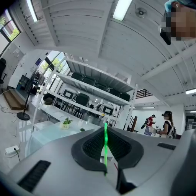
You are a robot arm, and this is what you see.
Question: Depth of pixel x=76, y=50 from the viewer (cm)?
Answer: It's 185.8 centimeters away.

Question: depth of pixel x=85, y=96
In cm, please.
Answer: Roughly 131.5 centimeters.

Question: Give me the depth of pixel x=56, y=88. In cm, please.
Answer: Pixel x=56, y=88 sits about 546.1 centimeters away.

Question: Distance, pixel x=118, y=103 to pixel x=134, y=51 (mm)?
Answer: The distance is about 1711 millimeters.

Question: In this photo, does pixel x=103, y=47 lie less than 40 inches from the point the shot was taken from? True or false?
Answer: false

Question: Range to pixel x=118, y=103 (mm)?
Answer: Depth: 1702 millimeters.

